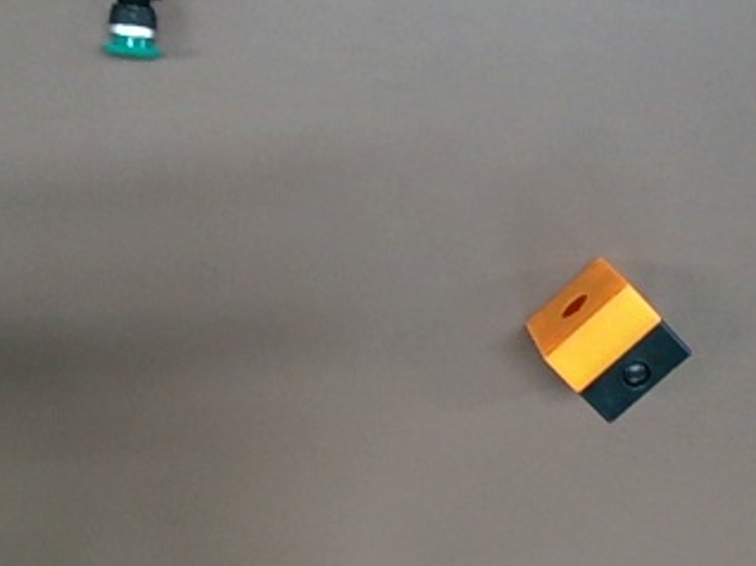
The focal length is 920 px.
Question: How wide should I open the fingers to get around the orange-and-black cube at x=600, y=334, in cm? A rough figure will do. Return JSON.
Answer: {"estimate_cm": 9}

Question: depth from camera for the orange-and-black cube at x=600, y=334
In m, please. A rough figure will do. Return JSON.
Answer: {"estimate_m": 0.58}

